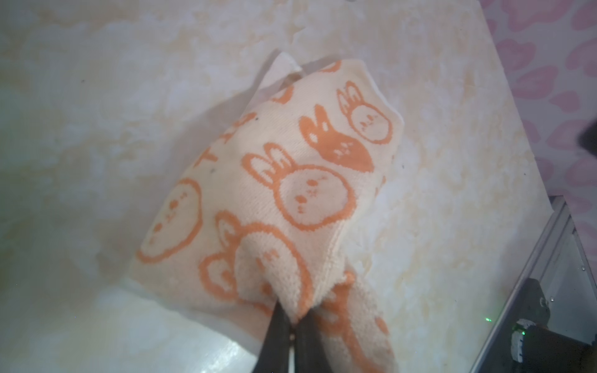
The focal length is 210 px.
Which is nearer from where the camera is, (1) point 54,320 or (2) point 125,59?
(1) point 54,320

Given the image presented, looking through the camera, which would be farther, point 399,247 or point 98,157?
point 399,247

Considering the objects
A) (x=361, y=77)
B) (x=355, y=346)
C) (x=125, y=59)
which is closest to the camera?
(x=355, y=346)

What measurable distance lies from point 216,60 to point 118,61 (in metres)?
0.07

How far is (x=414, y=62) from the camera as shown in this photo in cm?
27.0

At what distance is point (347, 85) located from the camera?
19.8 centimetres

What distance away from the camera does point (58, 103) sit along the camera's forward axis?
13.0cm

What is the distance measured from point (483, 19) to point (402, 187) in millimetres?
347

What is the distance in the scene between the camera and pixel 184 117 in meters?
0.16

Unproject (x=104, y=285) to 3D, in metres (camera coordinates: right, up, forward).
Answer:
(-0.119, -0.059, 0.132)

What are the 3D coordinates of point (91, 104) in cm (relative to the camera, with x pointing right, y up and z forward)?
(-13.1, 5.0, 13.7)

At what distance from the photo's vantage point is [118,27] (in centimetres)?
14.5

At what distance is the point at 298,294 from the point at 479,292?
34.8cm

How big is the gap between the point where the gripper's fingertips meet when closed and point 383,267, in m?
0.17

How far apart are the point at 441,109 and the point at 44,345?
0.43m

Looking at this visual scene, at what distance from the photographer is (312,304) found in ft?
0.25

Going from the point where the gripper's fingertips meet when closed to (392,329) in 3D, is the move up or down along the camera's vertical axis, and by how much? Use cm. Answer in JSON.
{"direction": "down", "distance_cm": 9.2}

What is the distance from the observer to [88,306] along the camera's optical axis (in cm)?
12.8

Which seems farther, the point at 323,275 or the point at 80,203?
the point at 80,203

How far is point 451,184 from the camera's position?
28.2 cm

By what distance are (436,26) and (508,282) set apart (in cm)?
37.1

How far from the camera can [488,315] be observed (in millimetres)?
292

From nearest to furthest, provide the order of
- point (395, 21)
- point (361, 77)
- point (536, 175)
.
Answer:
point (361, 77) < point (395, 21) < point (536, 175)

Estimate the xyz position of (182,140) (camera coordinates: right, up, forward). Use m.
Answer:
(-0.081, 0.032, 0.156)

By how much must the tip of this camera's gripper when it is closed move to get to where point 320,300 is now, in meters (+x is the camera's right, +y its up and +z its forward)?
(0.012, 0.011, -0.015)

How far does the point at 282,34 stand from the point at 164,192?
16.7 centimetres

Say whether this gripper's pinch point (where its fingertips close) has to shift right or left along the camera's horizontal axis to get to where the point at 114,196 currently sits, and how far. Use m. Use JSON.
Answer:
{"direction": "left", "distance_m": 0.116}
